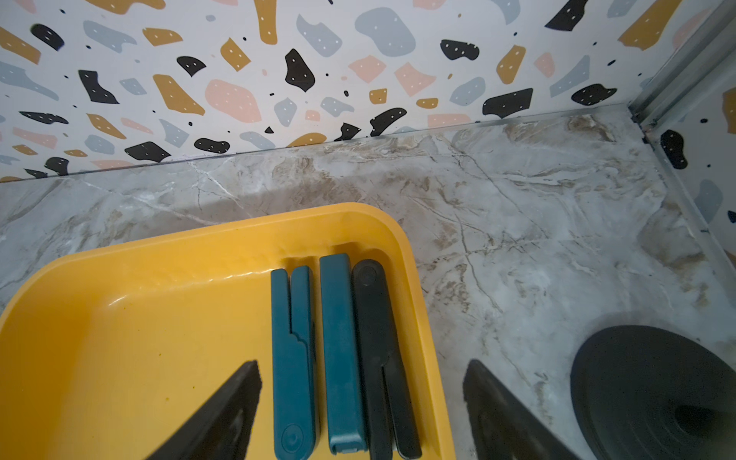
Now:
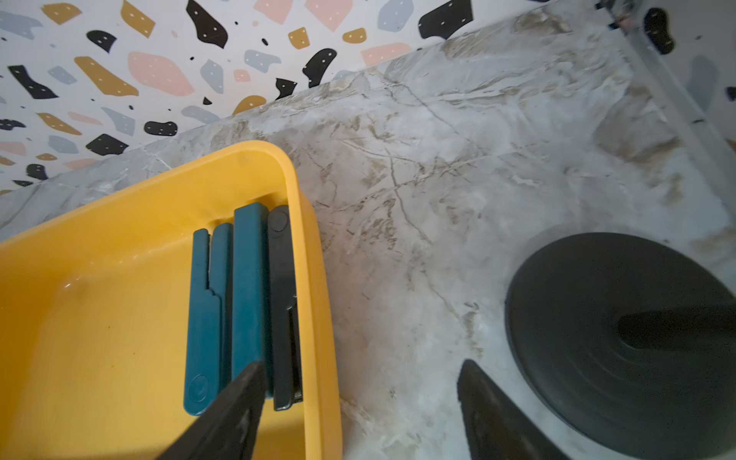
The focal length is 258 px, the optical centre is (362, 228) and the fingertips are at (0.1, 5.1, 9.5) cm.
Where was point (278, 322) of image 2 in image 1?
[371, 378]
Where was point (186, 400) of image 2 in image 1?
[278, 449]
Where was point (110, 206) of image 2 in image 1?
[199, 239]
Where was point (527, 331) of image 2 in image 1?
[599, 406]
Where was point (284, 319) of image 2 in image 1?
[377, 376]
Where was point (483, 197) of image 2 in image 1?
[547, 276]
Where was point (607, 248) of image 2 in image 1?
[654, 340]
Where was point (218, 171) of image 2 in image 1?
[317, 223]
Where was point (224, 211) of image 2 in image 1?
[300, 251]
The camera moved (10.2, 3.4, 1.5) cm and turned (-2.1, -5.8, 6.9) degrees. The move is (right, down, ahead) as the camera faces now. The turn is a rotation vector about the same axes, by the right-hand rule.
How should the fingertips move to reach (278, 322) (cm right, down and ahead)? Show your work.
Same point in image 1: (371, 378)
Lens distortion: small
Without the rotation = (371, 378) rotated by (2.1, 5.8, -6.9) degrees = (414, 364)
Parallax in x = 414 − 278 = 136 px
Pixels from centre = 414 − 362 = 52 px
Depth = (focal length × move right − pixels from centre × move ahead) / parallax = (258 × 10.2 − 52 × 1.5) / 136 = (2631.6 − 78) / 136 = 2553.6 / 136 = 18.8 cm
Right of the camera ≈ -6.1 cm
Down from the camera ≈ 6.4 cm
From the fingertips = (right, down, depth) − fingertips = (-6.1, 6.4, 18.8) − (0.1, 5.1, 9.5) = (-6.2, 1.3, 9.3) cm
Would the fingertips close on that exact spot? no
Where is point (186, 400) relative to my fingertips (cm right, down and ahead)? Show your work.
Same point in image 1: (278, 449)
Lens distortion: small
Without the rotation = (278, 449) rotated by (2.1, 5.8, -6.9) degrees = (333, 435)
Parallax in x = 333 − 186 = 147 px
Pixels from centre = 333 − 362 = -29 px
Depth = (focal length × move right − pixels from centre × move ahead) / parallax = (258 × 10.2 − (-29) × 1.5) / 147 = (2631.6 − (-43.5)) / 147 = 2675.1 / 147 = 18.2 cm
Right of the camera ≈ -12.4 cm
Down from the camera ≈ 11.4 cm
From the fingertips = (right, down, depth) − fingertips = (-12.4, 11.4, 18.2) − (0.1, 5.1, 9.5) = (-12.5, 6.3, 8.7) cm
Would the fingertips close on that exact spot? no
